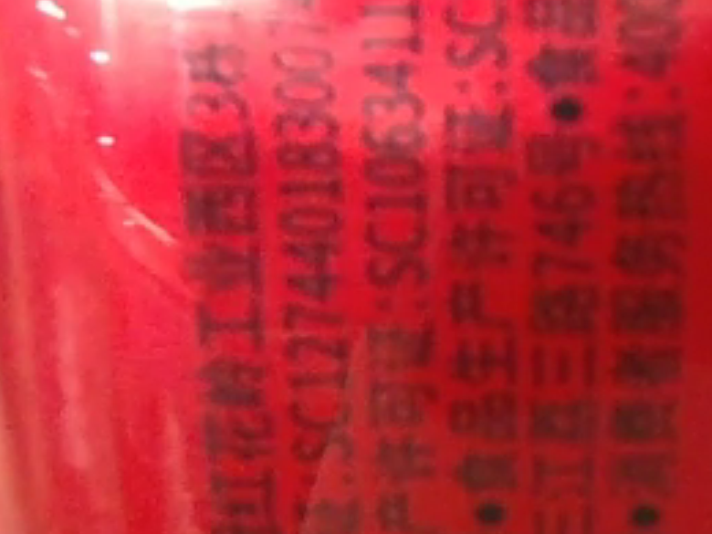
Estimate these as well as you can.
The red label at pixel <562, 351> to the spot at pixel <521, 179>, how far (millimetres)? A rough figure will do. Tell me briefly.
Just about 8 millimetres.
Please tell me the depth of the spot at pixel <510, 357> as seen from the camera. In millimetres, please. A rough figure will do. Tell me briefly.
The depth is 51 millimetres.
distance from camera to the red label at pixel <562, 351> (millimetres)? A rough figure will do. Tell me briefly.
Estimated at 51 millimetres.
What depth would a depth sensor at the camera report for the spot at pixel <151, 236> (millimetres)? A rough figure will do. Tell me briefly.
Maybe 53 millimetres.
